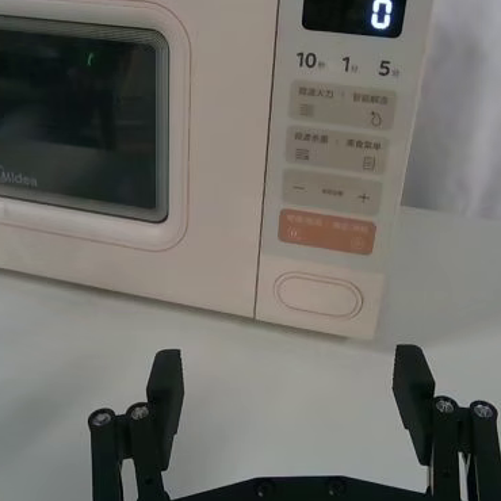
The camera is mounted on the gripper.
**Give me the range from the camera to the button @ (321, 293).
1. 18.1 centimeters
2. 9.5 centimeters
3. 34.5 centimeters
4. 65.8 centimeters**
3

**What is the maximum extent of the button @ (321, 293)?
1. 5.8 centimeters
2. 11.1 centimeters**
1

